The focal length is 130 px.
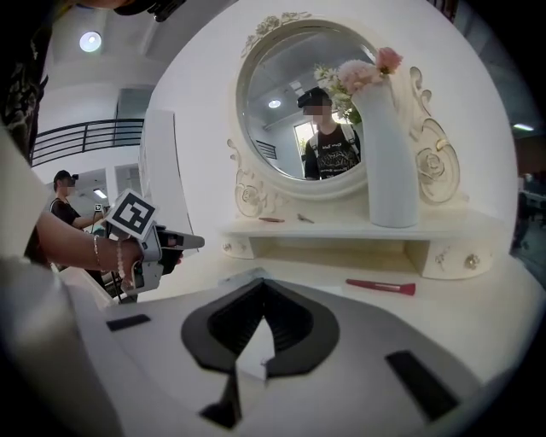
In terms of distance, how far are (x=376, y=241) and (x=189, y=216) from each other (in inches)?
43.66

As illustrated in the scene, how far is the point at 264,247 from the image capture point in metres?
0.39

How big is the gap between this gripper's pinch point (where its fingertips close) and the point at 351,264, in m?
0.23

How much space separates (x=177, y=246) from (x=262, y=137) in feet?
1.29

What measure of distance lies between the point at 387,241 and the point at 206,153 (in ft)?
2.58

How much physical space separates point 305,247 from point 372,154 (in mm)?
288

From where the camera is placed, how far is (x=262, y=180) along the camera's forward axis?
401mm

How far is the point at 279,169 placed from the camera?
377mm

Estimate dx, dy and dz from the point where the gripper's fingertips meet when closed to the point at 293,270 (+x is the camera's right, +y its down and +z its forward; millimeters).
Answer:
(59, 64, 169)

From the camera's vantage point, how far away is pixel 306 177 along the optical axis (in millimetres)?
338

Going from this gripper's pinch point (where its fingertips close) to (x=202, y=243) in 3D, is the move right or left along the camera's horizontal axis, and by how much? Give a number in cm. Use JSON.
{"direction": "left", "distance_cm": 14.8}

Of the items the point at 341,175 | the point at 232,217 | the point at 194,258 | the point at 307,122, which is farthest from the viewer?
the point at 232,217

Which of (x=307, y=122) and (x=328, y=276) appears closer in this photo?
(x=328, y=276)

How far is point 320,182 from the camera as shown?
0.967 feet

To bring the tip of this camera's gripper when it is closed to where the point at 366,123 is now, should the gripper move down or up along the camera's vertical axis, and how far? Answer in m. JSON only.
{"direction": "up", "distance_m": 0.219}

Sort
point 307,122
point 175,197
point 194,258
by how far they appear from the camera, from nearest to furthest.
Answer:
1. point 307,122
2. point 194,258
3. point 175,197

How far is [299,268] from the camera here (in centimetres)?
27.7

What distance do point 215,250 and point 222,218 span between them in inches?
6.87

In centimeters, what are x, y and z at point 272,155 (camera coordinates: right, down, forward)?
(0.6, -19.5, 38.1)

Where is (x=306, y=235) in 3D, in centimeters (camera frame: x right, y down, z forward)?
(7.1, 3.4, 24.7)

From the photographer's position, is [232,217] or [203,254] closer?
[203,254]

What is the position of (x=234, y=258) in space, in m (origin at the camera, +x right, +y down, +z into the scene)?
(-0.117, 0.129, 0.396)

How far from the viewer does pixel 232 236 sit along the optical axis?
370mm

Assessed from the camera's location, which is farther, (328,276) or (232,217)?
(232,217)

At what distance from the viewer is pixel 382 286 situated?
0.503 ft

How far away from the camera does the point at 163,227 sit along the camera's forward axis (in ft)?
0.61

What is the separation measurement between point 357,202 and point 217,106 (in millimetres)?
652
